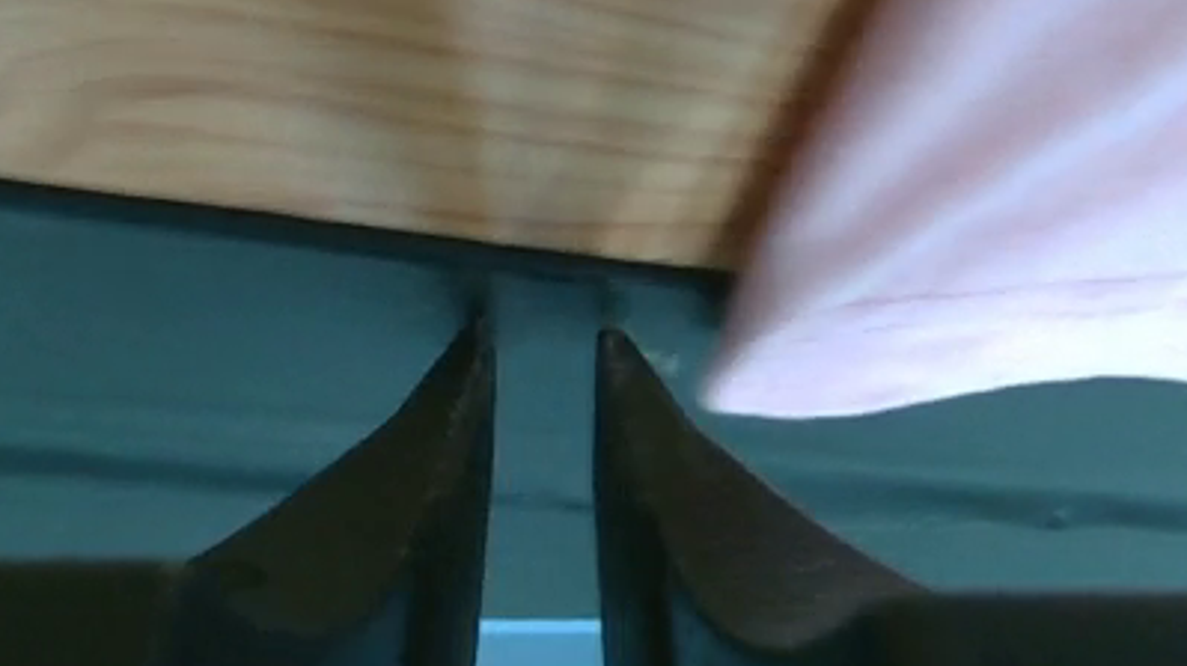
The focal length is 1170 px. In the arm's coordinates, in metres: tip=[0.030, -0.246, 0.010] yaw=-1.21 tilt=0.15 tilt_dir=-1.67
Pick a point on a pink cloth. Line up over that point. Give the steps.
Pink cloth: pixel (1155, 120)
Where the gripper would land: (538, 337)
Gap right in the image ≈ 0.065 m
Gap up in the image ≈ 0.040 m
Image right, in the arm's axes = (cos(yaw), sin(yaw)) = (cos(-1.21), sin(-1.21)) = (0.353, -0.936)
Image up, in the arm's axes = (-sin(yaw), cos(yaw)) = (0.936, 0.353)
Move = gap right × image right + gap up × image up = 0.065 × (0.353, -0.936) + 0.040 × (0.936, 0.353) = (0.060, -0.047) m
Goal = tip + move = (0.030, -0.246) + (0.060, -0.047) = (0.090, -0.293) m
Distance to move = √(0.060² + (-0.047)²) = 0.076 m
Lined up before moving (within 0.02 m)? 0.076 ≥ 0.02, so no
